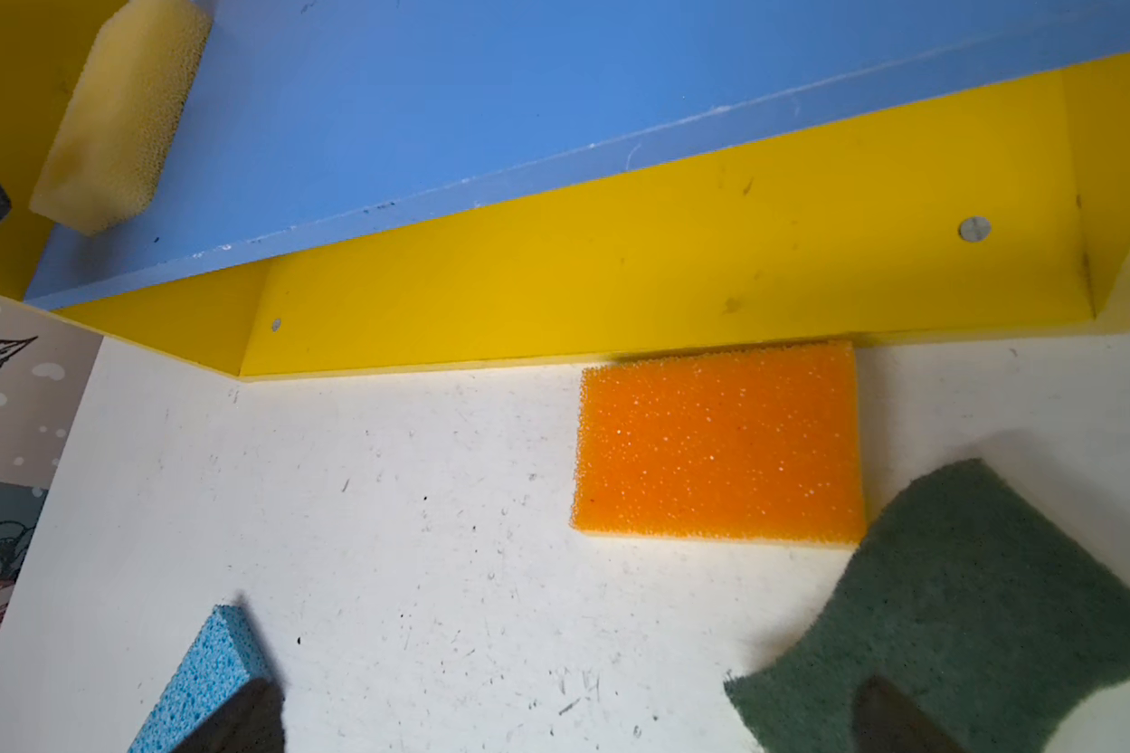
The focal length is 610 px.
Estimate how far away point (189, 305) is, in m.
0.428
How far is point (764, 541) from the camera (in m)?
0.226
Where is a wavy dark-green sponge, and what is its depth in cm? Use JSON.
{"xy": [962, 604], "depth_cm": 18.3}
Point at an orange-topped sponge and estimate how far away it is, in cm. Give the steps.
Location: (716, 441)
Endpoints: (578, 443), (859, 443)
Apparent size = 859 − 578 = 281 px
True size ≈ 11.3 cm
Distance from the camera = focal length × true size / apparent size = 610 × 11.3 / 281 = 24.5 cm
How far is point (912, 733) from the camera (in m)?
0.081
